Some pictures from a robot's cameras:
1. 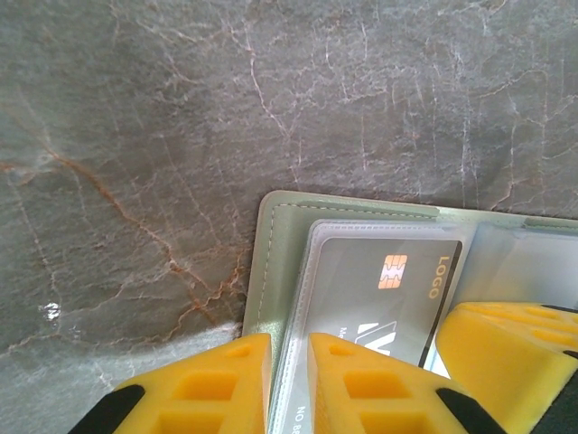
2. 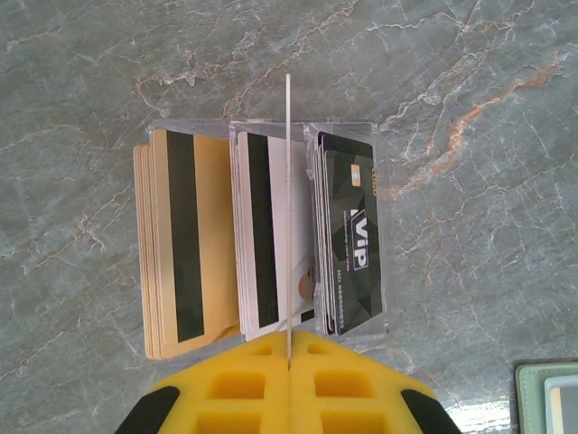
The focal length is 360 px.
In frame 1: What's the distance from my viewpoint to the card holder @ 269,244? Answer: Approximately 9.7 centimeters.
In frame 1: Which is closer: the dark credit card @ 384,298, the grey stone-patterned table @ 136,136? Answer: Pretty sure it's the grey stone-patterned table.
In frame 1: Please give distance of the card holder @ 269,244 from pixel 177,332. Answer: The distance is about 3.5 centimeters.
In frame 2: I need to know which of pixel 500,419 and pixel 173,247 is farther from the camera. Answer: Pixel 500,419, it's more distant.
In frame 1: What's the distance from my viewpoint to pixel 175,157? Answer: 8.3 centimeters from the camera.
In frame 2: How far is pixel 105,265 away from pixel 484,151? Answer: It's about 23.6 centimeters.
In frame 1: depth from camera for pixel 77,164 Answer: Roughly 7.6 centimeters.
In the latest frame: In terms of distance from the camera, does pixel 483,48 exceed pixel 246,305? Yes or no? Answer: yes
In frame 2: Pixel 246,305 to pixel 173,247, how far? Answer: It's about 3.9 centimeters.
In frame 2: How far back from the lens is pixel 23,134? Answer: Roughly 21.1 centimeters from the viewpoint.
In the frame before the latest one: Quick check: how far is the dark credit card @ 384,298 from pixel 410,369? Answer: That's roughly 4.2 centimeters.
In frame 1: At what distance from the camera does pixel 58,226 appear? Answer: Somewhere near 7.9 centimeters.
